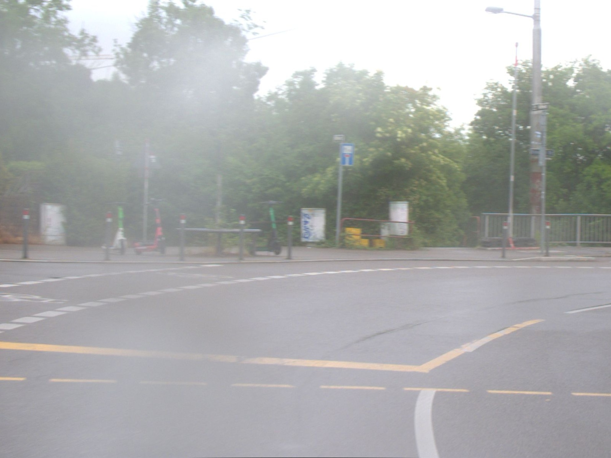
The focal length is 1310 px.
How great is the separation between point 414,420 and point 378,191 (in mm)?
30347

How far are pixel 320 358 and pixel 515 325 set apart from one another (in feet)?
17.0

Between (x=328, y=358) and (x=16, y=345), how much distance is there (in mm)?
3007

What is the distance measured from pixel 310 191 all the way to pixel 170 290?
2145 centimetres

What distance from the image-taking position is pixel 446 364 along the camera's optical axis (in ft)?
43.1

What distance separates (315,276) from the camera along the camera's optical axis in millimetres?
24259

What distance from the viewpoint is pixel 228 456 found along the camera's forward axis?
25.8 feet

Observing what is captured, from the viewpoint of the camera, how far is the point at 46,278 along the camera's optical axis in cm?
2015

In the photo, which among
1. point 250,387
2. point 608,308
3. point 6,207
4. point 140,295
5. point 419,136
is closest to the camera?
point 250,387

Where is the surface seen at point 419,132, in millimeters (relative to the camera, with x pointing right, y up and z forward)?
(3383, 2855, 38826)

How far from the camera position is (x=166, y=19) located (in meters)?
57.5

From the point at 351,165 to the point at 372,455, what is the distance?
29473 mm

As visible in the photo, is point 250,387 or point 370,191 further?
point 370,191

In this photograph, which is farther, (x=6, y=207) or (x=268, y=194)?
(x=268, y=194)

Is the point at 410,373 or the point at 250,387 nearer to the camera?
the point at 250,387

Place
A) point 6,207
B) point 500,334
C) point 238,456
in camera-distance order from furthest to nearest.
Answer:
point 6,207, point 500,334, point 238,456

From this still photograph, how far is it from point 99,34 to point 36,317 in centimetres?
4269

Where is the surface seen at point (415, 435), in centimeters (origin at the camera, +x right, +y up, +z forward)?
(74, -137, 876)

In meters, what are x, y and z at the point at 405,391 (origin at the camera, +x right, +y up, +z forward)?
(0.83, -1.34, 10.85)

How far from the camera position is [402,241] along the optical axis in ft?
125

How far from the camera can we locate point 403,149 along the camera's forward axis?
3933 cm

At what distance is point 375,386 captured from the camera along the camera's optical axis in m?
11.0

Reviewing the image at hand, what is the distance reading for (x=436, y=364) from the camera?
42.2 ft
